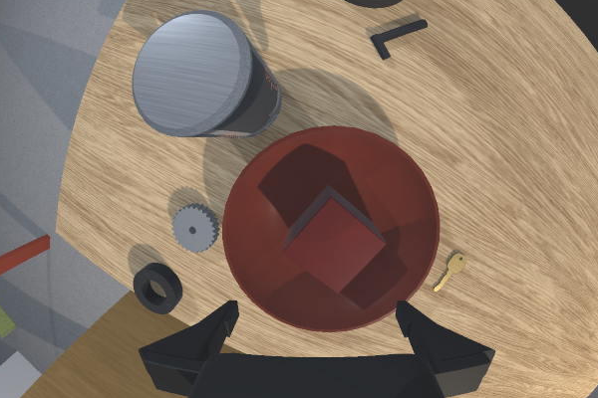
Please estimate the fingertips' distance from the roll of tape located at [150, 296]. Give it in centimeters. 23.5
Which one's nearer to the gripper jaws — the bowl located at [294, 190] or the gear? bowl
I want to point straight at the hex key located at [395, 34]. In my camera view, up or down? up
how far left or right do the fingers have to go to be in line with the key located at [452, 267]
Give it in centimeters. 14.1 to the right
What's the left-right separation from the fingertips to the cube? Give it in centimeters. 1.1 to the right
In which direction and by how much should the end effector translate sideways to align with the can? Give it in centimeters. 5.1 to the left
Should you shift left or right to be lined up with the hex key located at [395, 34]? right
